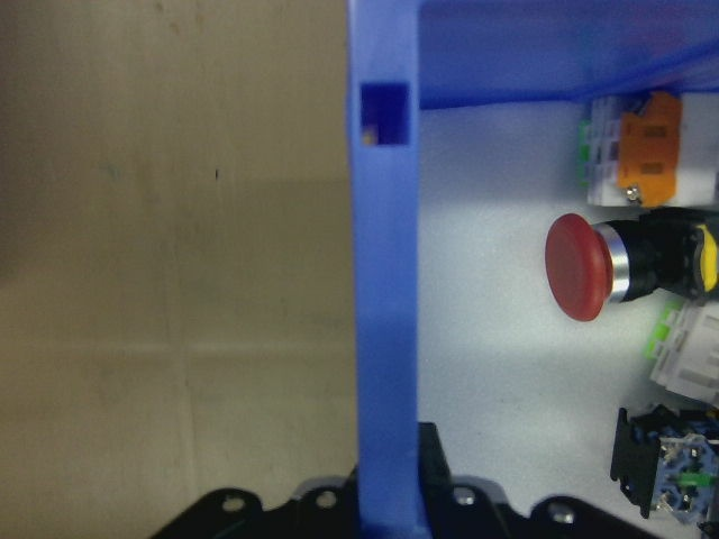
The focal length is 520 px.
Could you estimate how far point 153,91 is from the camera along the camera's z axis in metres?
0.275

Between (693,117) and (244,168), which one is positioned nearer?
(693,117)

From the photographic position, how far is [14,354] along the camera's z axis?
316 mm

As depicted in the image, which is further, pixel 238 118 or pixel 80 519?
pixel 80 519

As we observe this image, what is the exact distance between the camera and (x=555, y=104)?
9.98 inches

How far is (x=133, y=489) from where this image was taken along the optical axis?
345 mm

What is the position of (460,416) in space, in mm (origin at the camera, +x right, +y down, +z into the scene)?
(54, 83, 294)

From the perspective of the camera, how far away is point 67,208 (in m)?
0.292

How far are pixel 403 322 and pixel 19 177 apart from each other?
0.281 metres

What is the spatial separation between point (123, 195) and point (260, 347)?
0.384 feet

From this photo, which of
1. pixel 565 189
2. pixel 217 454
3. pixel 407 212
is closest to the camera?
pixel 407 212

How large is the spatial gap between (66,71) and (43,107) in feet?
0.077

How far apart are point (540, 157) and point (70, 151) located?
250 millimetres

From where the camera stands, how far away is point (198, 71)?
0.902 ft

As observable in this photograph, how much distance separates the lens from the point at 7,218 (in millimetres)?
293

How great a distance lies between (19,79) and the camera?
273 millimetres

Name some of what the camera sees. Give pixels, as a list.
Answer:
- red push-button [578, 267]

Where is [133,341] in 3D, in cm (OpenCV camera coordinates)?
(-14.0, 4.4, 31.5)
